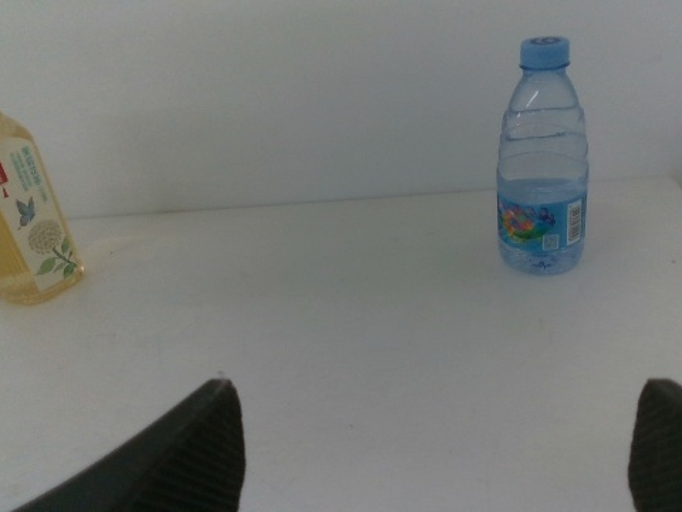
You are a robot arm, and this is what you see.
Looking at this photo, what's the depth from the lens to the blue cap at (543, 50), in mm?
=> 425mm
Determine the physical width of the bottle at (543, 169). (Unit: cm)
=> 6.0cm
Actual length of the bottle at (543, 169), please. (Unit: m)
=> 0.166m
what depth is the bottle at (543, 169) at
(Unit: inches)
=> 17.7in
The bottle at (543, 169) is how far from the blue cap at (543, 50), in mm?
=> 79mm
